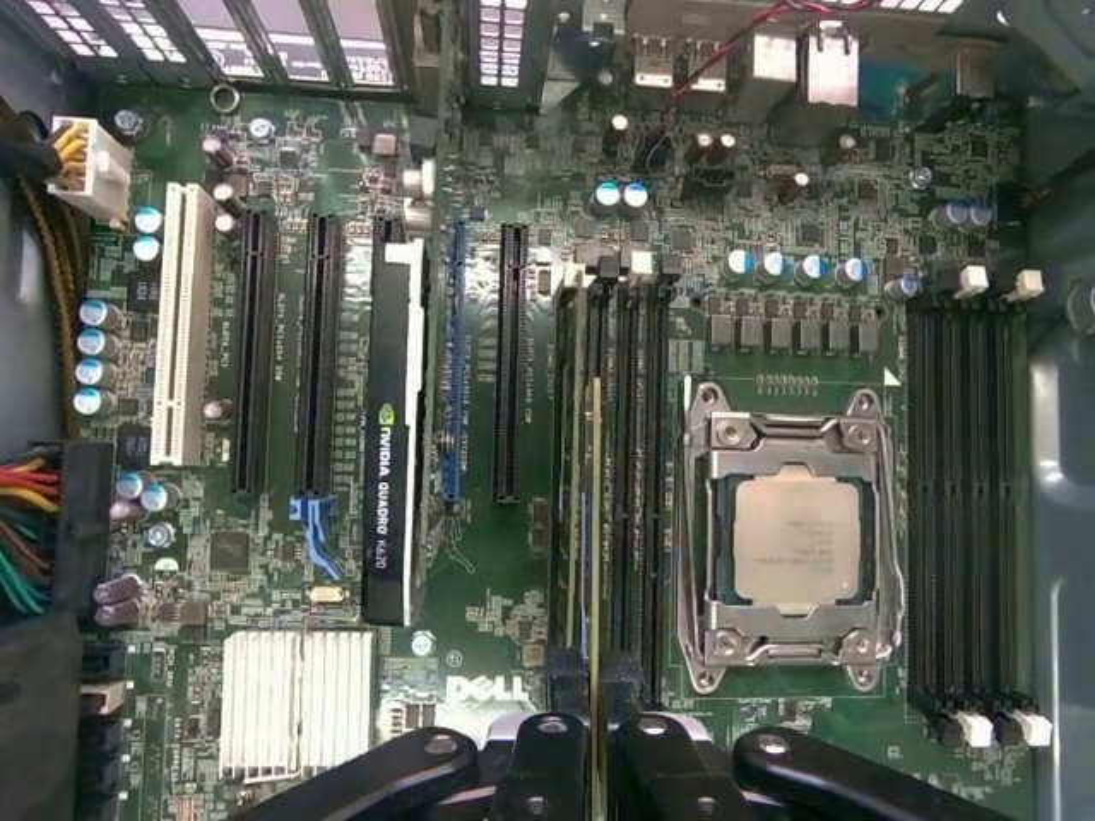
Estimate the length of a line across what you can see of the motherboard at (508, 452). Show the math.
True size ≈ 30.0 cm
Edge pixels: (119, 456), (1020, 448)
Apparent size = √((1020 - 119)² + (456 - 448)²) = 901 px
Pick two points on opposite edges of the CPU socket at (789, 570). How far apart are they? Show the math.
True size ≈ 8.2 cm
Edge pixels: (788, 417), (790, 665)
Apparent size = √((790 - 788)² + (665 - 417)²) = 248 px
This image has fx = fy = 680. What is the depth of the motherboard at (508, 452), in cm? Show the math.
Distance from the camera = focal length · true size / apparent size = 680 · 30.0 / 901 = 22.6 cm
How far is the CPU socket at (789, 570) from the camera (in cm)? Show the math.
Distance from the camera = focal length · true size / apparent size = 680 · 8.2 / 248 = 22.5 cm
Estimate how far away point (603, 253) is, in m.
0.211
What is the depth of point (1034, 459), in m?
0.240
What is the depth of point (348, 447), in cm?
21.8
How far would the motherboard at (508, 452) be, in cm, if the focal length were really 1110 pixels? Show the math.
Distance from the camera = focal length · true size / apparent size = 1110 · 30.0 / 901 = 37.0 cm
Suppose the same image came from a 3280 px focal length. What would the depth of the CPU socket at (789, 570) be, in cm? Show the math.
Distance from the camera = focal length · true size / apparent size = 3280 · 8.2 / 248 = 108.5 cm
